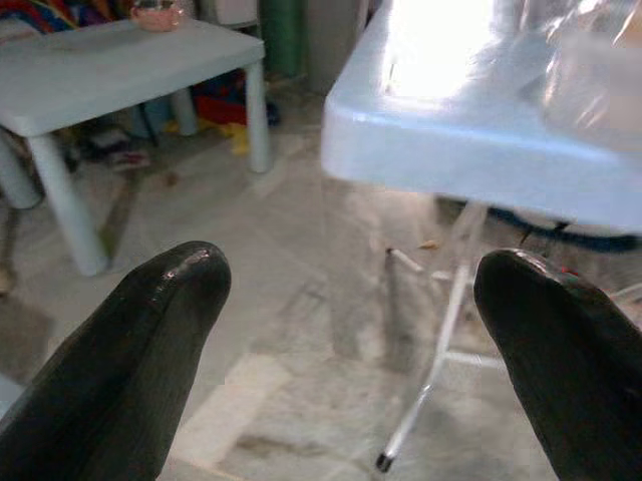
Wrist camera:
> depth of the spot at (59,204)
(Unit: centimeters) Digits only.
93.0
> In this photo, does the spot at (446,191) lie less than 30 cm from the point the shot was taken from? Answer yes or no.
yes
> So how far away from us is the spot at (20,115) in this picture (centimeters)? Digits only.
82.7
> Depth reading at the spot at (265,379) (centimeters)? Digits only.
88.4
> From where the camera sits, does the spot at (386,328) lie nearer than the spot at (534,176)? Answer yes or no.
no
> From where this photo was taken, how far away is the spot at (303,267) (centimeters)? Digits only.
112.3
